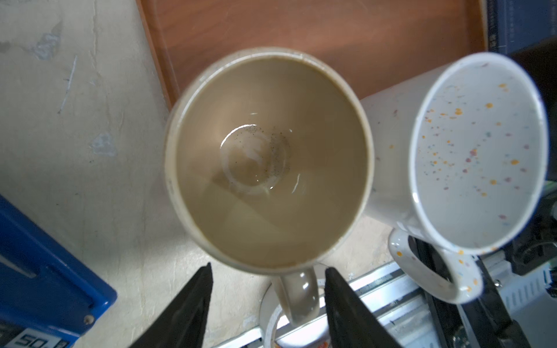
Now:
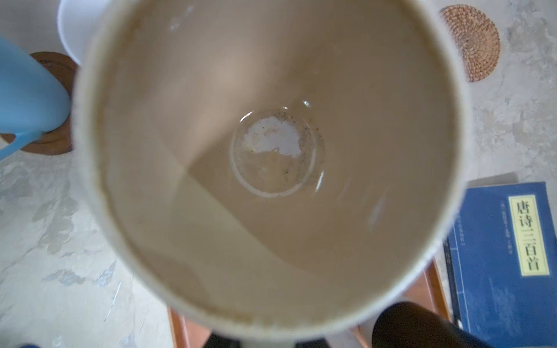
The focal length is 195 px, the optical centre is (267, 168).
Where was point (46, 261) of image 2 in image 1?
out of view
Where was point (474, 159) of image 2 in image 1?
out of view
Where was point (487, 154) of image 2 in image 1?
out of view
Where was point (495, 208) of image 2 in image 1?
out of view
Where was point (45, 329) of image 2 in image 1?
out of view
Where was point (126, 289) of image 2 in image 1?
[88, 68]
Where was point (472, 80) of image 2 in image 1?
out of view
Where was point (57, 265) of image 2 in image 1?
out of view
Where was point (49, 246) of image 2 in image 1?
out of view
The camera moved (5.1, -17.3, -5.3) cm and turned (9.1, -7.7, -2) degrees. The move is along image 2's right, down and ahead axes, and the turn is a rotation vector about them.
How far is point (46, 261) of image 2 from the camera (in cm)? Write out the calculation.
Same point in image 1: out of view, so can't triangulate
Depth ≈ 21.2 cm
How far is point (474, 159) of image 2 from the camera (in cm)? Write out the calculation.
Same point in image 1: out of view, so can't triangulate
Depth ≈ 26.6 cm
